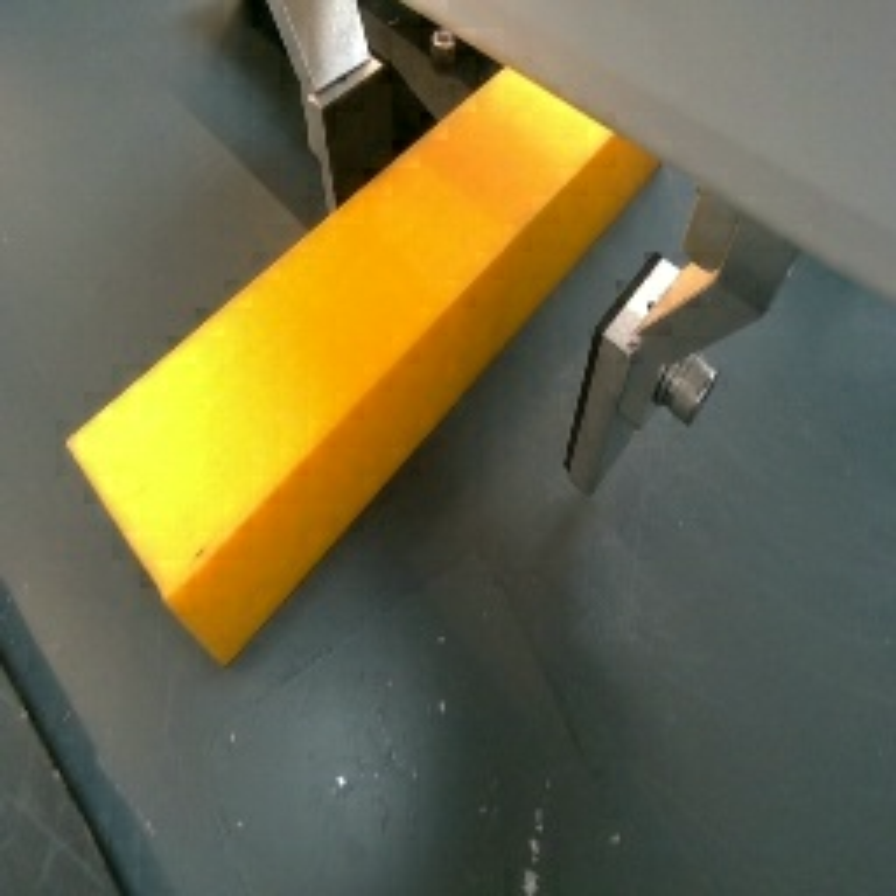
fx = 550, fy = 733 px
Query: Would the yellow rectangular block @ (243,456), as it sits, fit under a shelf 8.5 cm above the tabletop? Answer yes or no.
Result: Yes
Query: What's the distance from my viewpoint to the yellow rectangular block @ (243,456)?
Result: 11.1 cm
